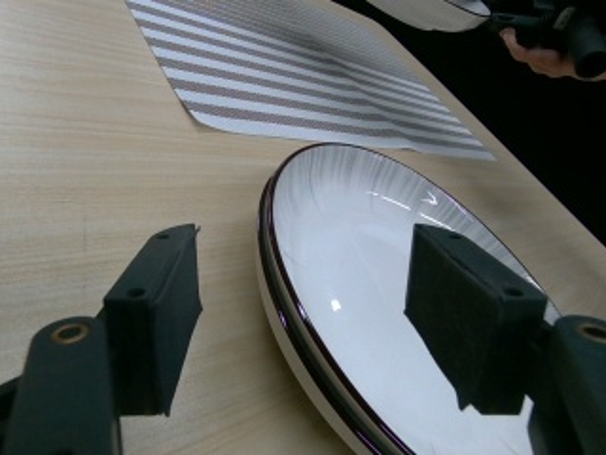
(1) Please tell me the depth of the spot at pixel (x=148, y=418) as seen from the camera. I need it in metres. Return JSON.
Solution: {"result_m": 0.122}
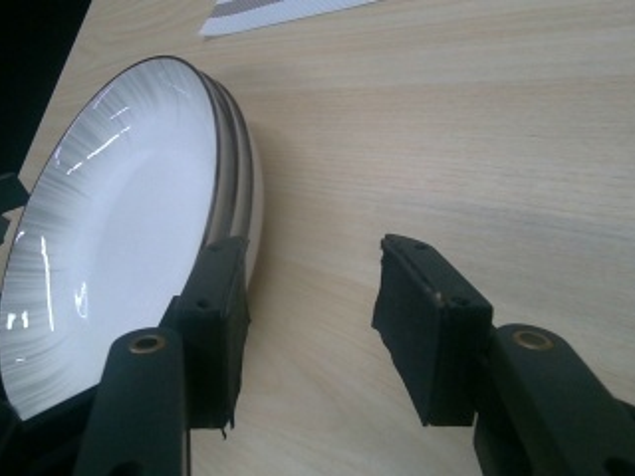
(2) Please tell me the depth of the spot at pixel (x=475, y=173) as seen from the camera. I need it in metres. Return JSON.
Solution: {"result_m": 0.150}
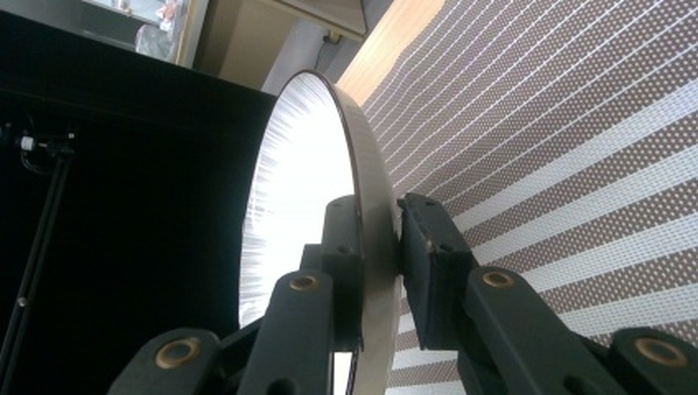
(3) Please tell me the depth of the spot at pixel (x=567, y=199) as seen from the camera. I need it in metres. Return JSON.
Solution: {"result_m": 0.169}
